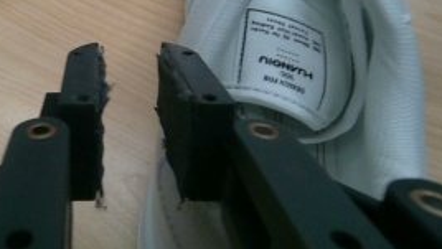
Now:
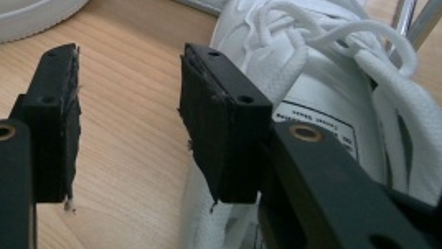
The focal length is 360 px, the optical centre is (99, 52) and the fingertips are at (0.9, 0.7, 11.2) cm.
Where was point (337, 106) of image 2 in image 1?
[308, 15]
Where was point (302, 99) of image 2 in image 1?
[274, 8]
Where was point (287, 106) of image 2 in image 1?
[260, 14]
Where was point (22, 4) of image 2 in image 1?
out of view
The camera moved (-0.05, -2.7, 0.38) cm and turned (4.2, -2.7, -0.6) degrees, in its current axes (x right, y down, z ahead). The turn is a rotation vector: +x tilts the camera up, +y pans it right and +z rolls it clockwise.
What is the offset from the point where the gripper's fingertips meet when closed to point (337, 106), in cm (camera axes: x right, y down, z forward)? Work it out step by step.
In image 1: (308, 15)
Lens distortion: small
Corrected for the turn = (308, 15) rotated by (-4.2, 2.7, 0.6) degrees = (331, 43)
Parallax in y = 43 − 106 = -63 px
Pixels from centre = 43 − 52 = -9 px
Depth = (focal length × move down − pixels from centre × move ahead) / parallax = (360 × (-2.7) − (-9) × 0.38) / (-63) = (-972 − (-3.42)) / (-63) = -968.58 / (-63) = 15.4 cm
Right of the camera = (x − centre x) × depth / focal length = (337 − 99) × 15.4 / 360 = 10.2 cm
Down from the camera = (y − centre y) × depth / focal length = (106 − 52) × 15.4 / 360 = 2.3 cm
Offset = (right, down, depth) − fingertips = (10.2, 2.3, 15.4) − (0.9, 0.7, 11.2) = (9.3, 1.6, 4.2) cm
Between the fingers? no
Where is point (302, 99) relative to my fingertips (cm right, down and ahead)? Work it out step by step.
In image 1: (274, 8)
Lens distortion: small
Corrected for the turn = (274, 8) rotated by (-4.2, 2.7, 0.6) degrees = (295, 36)
Parallax in y = 36 − 99 = -63 px
Pixels from centre = 36 − 52 = -16 px
Depth = (focal length × move down − pixels from centre × move ahead) / parallax = (360 × (-2.7) − (-16) × 0.38) / (-63) = (-972 − (-6.08)) / (-63) = -965.92 / (-63) = 15.3 cm
Right of the camera = (x − centre x) × depth / focal length = (302 − 99) × 15.3 / 360 = 8.6 cm
Down from the camera = (y − centre y) × depth / focal length = (99 − 52) × 15.3 / 360 = 2.0 cm
Offset = (right, down, depth) − fingertips = (8.6, 2.0, 15.3) − (0.9, 0.7, 11.2) = (7.7, 1.3, 4.1) cm
Between the fingers? no
